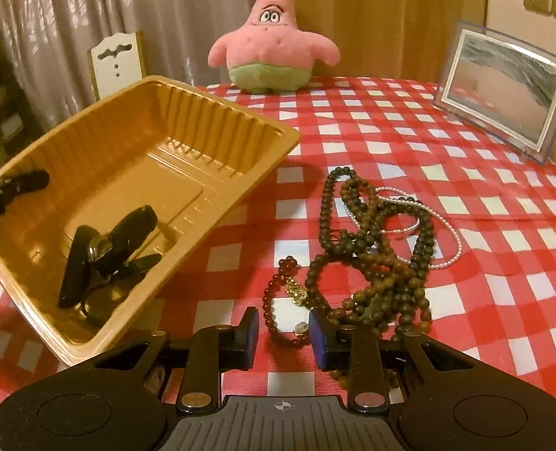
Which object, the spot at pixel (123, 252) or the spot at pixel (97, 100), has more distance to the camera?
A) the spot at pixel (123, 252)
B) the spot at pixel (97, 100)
B)
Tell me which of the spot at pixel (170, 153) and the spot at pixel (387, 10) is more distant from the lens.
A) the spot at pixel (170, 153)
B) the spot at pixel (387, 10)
B)
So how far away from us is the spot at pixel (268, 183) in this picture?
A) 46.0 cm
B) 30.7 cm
B)
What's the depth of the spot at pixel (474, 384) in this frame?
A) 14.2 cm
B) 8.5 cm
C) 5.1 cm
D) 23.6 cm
C)
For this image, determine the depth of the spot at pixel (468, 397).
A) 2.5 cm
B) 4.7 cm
B)
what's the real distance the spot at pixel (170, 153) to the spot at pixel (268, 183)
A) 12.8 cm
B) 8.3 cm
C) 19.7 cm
A)
